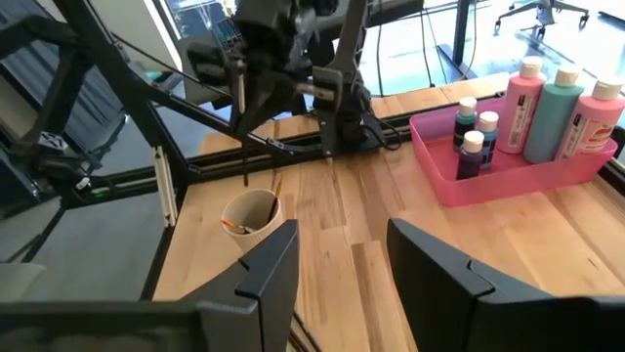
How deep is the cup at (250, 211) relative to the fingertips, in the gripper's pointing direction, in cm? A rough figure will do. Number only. 32
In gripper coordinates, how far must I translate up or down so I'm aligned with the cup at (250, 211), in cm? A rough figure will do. 15 down
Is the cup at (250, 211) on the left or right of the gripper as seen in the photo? left
